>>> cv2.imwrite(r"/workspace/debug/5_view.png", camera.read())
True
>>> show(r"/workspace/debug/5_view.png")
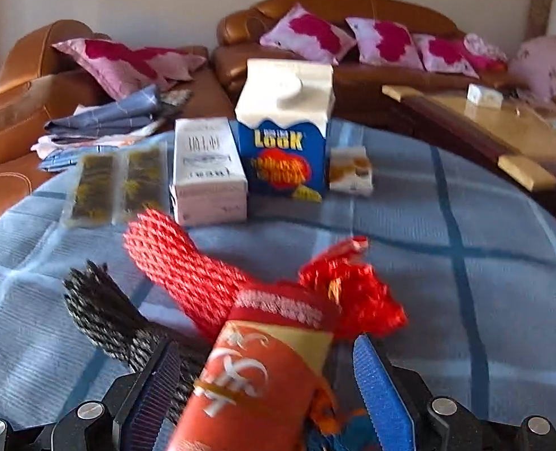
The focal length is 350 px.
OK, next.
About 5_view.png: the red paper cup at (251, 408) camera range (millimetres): 112
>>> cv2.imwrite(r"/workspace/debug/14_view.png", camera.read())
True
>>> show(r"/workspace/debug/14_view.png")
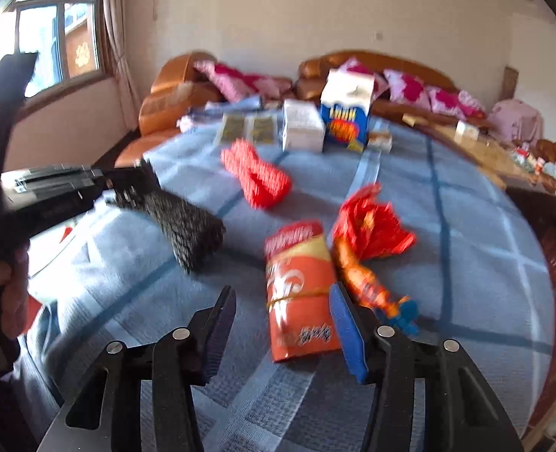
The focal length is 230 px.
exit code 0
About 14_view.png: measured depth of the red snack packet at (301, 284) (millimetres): 127
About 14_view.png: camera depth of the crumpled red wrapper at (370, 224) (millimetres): 165
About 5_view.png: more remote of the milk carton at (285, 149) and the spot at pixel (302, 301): milk carton at (285, 149)
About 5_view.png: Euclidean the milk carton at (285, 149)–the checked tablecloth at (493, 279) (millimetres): 186
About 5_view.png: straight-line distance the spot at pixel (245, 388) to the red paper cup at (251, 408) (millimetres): 8
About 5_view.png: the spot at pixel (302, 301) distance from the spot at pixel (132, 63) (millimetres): 1534
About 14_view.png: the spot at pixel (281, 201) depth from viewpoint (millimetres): 229
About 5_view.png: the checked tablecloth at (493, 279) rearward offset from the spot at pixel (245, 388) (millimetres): 94
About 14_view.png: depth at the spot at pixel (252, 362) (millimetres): 114
